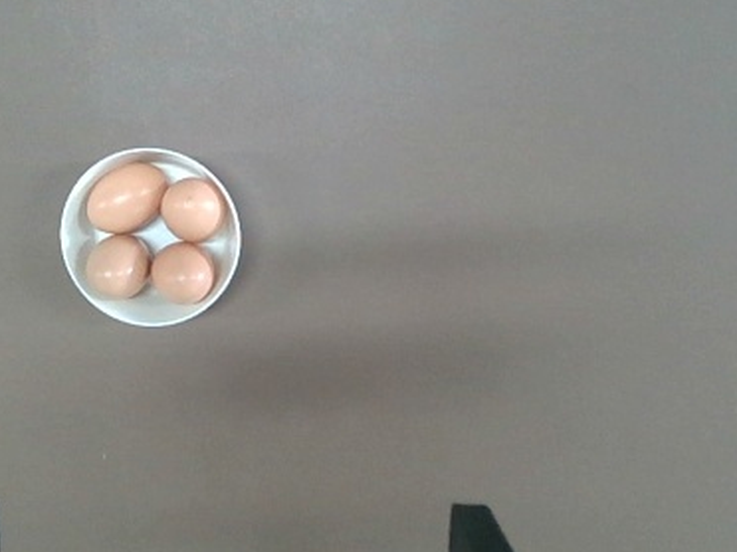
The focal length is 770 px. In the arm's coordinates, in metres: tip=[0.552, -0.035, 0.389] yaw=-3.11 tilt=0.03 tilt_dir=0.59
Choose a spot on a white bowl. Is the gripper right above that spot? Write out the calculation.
White bowl: pixel (147, 309)
Where the gripper would land: (277, 253)
Offset right in the picture ≈ -0.087 m
Offset up in the picture ≈ -0.032 m
Picture right, in the arm's axes = (cos(yaw), sin(yaw)) = (cos(-3.11), sin(-3.11)) = (-1.000, -0.032)
Picture up, in the arm's axes = (-sin(yaw), cos(yaw)) = (0.032, -1.000)
Move = offset right * picture right + offset up * picture up = -0.087 * (-1.000, -0.032) + (-0.032) * (0.032, -1.000) = (0.086, 0.035) m
Target = tip + move = (0.552, -0.035) + (0.086, 0.035) = (0.638, 0.000) m
Distance to move = sqrt(0.086^2 + 0.035^2) = 0.093 m
Lined up (within 0.02 m)? 0.093 >= 0.02, so no
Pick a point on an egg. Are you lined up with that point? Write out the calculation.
Egg: pixel (125, 198)
Where the gripper would land: (277, 253)
Offset right in the picture ≈ -0.099 m
Offset up in the picture ≈ 0.043 m
Picture right, in the arm's axes = (cos(yaw), sin(yaw)) = (cos(-3.11), sin(-3.11)) = (-1.000, -0.032)
Picture up, in the arm's axes = (-sin(yaw), cos(yaw)) = (0.032, -1.000)
Move = offset right * picture right + offset up * picture up = -0.099 * (-1.000, -0.032) + 0.043 * (0.032, -1.000) = (0.100, -0.040) m
Target = tip + move = (0.552, -0.035) + (0.100, -0.040) = (0.652, -0.075) m
Distance to move = sqrt(0.100^2 + (-0.040)^2) = 0.108 m
Lined up (within 0.02 m)? 0.108 >= 0.02, so no
